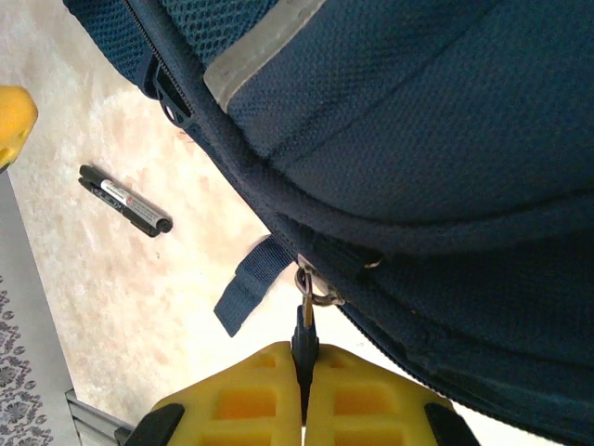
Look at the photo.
nearer item, the point at 182,170 vs the point at 101,327 = point at 182,170
the point at 118,266 or the point at 387,400 in front = point at 387,400
the point at 285,302–the point at 118,266 distance (meters) = 0.225
Distance (the point at 234,262, the point at 182,170) (meters) = 0.077
range to the point at 235,299 (meters) = 0.242
camera depth of the point at 285,302 (meters) = 0.224
